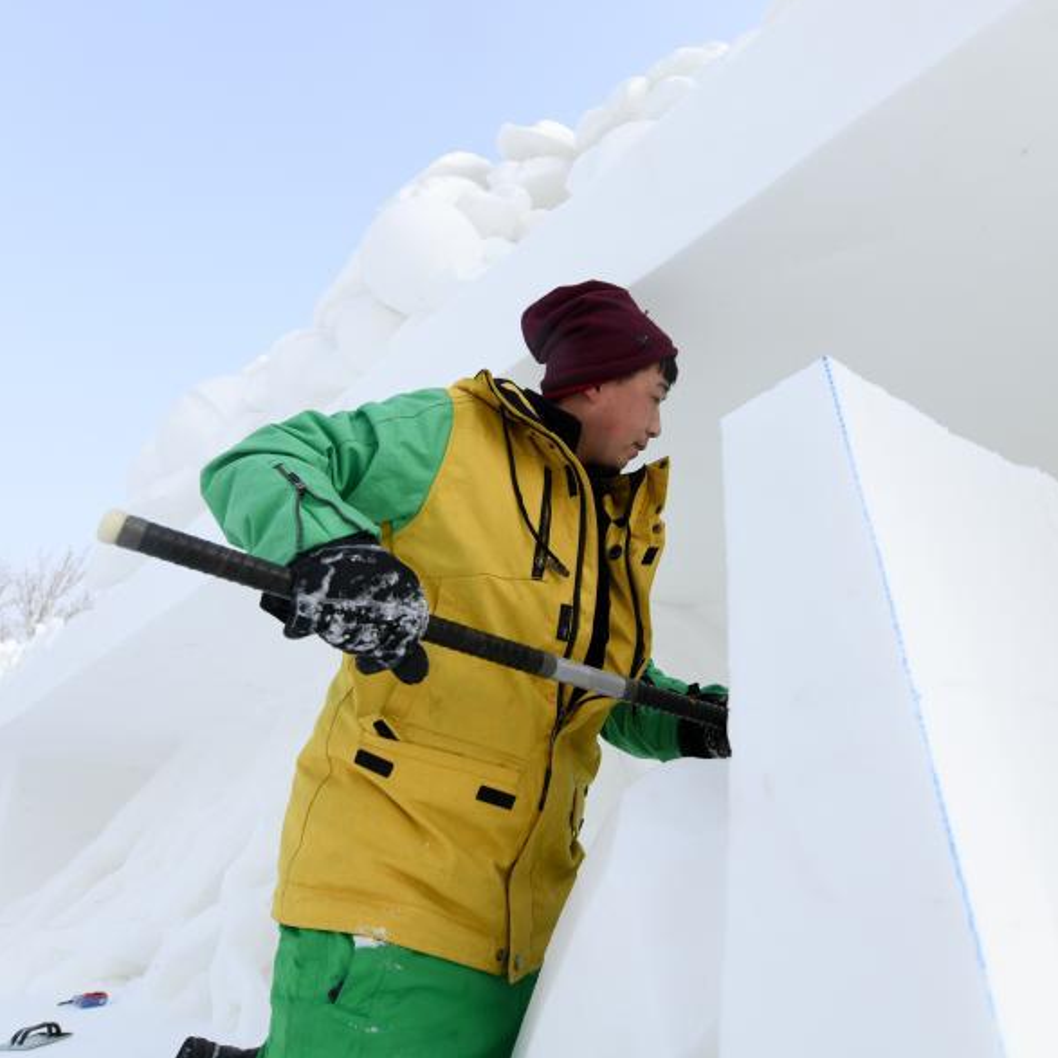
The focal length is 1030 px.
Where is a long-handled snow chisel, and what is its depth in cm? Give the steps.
Position in the image: (433, 633)
Edge pixels: (101, 521), (727, 721)
Apparent size = √((727 - 101)² + (721 - 521)²) = 657 px
True size ≈ 80.3 cm
Distance = focal length · true size / apparent size = 1030 · 80.3 / 657 = 125.9 cm
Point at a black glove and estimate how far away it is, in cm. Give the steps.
Position in the image: (357, 606)
Edge pixels: (289, 565), (426, 651)
Apparent size = √((426 - 289)² + (651 - 565)²) = 162 px
True size ≈ 20.1 cm
Distance = focal length · true size / apparent size = 1030 · 20.1 / 162 = 127.8 cm
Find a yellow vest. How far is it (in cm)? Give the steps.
Position in the image: (474, 732)
Edge pixels: (397, 941), (563, 444)
Apparent size = √((563 - 397)² + (941 - 444)²) = 524 px
True size ≈ 78.0 cm
Distance = focal length · true size / apparent size = 1030 · 78.0 / 524 = 153.3 cm
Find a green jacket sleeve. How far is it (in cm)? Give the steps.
Position in the image: (330, 474)
Edge pixels: (213, 514), (451, 429)
Apparent size = √((451 - 213)² + (514 - 429)²) = 253 px
True size ≈ 36.8 cm
Distance = focal length · true size / apparent size = 1030 · 36.8 / 253 = 149.8 cm
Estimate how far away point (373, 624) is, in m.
1.280
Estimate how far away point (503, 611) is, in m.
1.595
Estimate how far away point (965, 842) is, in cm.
87.0
